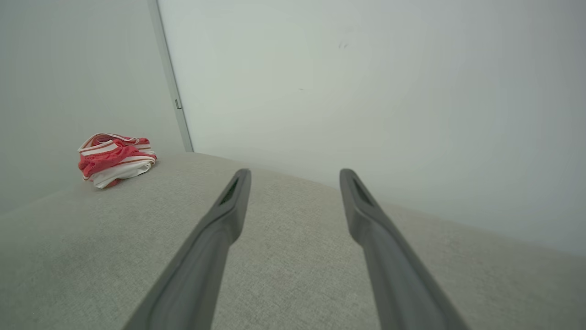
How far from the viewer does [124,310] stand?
203 mm

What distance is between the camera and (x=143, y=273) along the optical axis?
24.0cm

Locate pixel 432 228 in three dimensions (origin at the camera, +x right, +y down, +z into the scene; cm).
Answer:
(19.5, 9.1, 30.6)

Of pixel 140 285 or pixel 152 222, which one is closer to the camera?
pixel 140 285

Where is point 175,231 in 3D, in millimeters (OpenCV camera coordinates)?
(-158, 94, 301)

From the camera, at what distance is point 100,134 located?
18.71 inches

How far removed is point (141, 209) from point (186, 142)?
0.635 meters

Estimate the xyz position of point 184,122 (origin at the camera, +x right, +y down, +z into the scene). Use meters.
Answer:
(-0.443, -0.165, 0.913)

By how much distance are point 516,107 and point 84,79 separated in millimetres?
1026

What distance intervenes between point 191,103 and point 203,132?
4.56 inches

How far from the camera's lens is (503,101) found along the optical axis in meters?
0.358

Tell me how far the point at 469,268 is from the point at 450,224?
94 mm

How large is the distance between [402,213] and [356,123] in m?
0.240

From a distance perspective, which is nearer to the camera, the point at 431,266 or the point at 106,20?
the point at 431,266

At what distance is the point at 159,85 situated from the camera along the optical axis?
2.638 feet

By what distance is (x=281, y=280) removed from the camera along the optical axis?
22.7cm

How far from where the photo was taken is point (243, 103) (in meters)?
0.699

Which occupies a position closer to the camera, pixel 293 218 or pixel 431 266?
pixel 431 266

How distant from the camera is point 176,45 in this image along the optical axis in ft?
2.594

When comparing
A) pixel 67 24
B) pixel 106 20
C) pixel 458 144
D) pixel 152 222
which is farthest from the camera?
pixel 106 20

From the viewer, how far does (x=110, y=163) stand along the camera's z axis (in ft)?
1.424

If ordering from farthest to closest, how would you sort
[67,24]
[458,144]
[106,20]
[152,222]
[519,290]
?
1. [106,20]
2. [67,24]
3. [458,144]
4. [152,222]
5. [519,290]

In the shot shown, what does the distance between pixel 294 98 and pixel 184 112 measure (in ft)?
1.783
